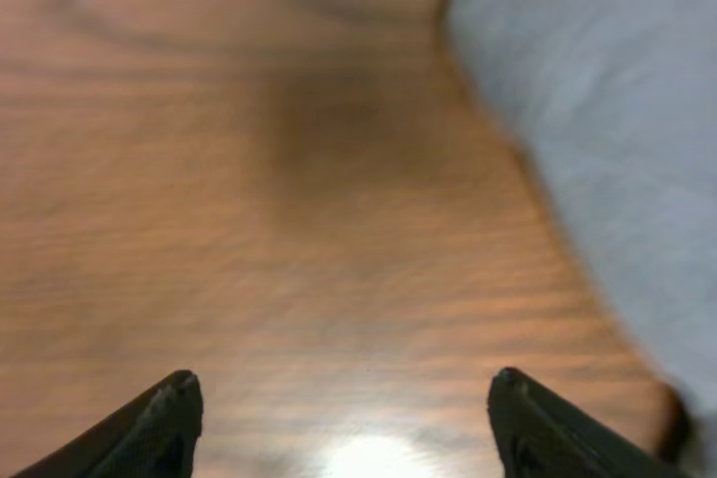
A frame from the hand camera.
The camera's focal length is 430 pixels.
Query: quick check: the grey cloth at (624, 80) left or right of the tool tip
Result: right
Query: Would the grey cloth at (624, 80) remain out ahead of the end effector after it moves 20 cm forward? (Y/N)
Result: N
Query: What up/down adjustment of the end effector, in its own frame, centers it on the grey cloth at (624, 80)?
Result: up: 4.9 cm
